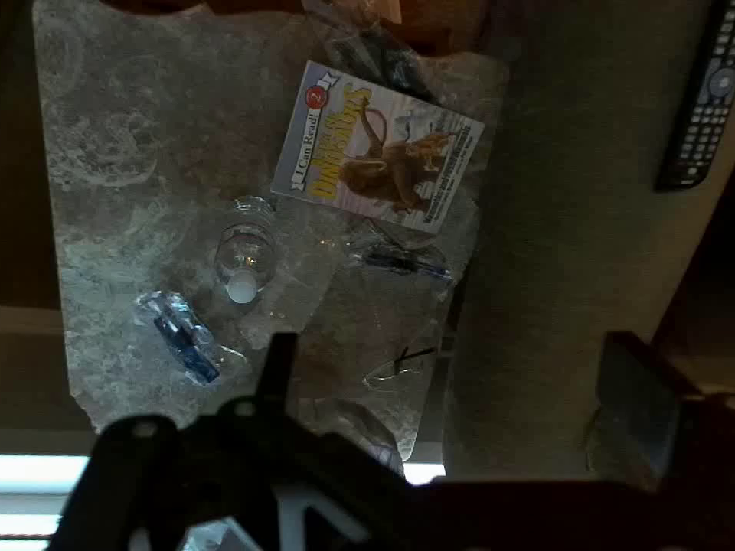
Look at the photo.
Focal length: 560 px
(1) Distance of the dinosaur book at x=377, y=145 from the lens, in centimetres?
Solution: Roughly 67.6 centimetres.
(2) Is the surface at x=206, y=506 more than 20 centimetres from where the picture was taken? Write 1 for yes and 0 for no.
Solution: 0
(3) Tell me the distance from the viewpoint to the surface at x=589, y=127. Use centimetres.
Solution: Roughly 60.9 centimetres.
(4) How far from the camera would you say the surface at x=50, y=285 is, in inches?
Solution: Roughly 51.6 inches.
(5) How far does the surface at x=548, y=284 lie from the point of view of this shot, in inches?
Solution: Roughly 27.1 inches.
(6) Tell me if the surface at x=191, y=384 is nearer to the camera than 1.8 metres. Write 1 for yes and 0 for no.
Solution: 1
